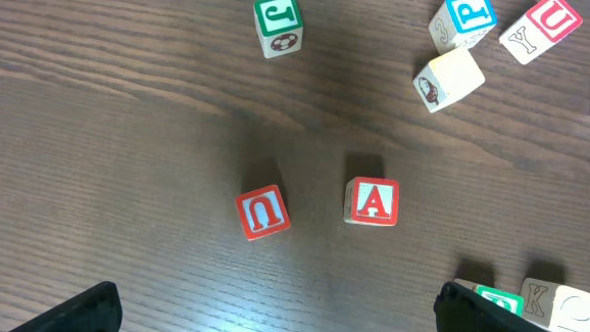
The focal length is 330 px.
Operator: Hooking the green-edged cube @ (507, 297) and towing it rightward across the picture would take it which way, away from the centre or toward the centre?
A: toward the centre
B: away from the centre
Robot: B
Operator: Which way would a fan aimed from the green-edged cube @ (507, 297) at the block @ (278, 19) push the air, left or right as seen by the camera?
A: left
B: right
Robot: A
